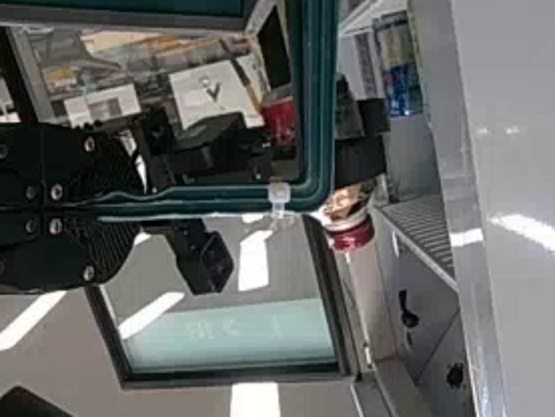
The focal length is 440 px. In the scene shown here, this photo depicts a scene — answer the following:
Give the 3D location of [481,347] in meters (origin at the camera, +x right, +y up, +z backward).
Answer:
(0.115, -0.079, -0.243)

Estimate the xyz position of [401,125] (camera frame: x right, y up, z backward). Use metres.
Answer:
(0.201, 0.135, -0.702)

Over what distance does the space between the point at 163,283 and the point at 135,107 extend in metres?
0.356

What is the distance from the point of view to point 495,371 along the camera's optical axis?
24.0 cm

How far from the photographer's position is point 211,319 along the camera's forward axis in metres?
0.885

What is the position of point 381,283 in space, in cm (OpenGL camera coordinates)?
(18.3, -13.2, -76.3)

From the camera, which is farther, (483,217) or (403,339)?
(403,339)

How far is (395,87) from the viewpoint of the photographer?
22.64 inches

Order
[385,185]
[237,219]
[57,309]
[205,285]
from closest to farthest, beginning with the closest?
1. [205,285]
2. [385,185]
3. [237,219]
4. [57,309]

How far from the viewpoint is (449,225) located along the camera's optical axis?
238 millimetres

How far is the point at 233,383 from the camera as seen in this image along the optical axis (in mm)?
893

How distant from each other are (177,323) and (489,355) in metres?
0.761

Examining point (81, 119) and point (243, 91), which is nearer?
point (243, 91)

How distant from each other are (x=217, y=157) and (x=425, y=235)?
327 millimetres

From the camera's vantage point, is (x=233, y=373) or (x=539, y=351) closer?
(x=539, y=351)

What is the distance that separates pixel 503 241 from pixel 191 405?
1.599 metres

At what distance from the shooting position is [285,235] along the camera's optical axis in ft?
2.620

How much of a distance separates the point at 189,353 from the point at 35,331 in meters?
1.140

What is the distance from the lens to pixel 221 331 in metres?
0.885

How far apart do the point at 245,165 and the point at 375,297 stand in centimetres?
52.7

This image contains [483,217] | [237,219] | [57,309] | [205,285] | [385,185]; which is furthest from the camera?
[57,309]

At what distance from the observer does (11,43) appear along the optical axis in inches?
32.00

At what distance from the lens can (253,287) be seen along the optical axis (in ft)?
2.762
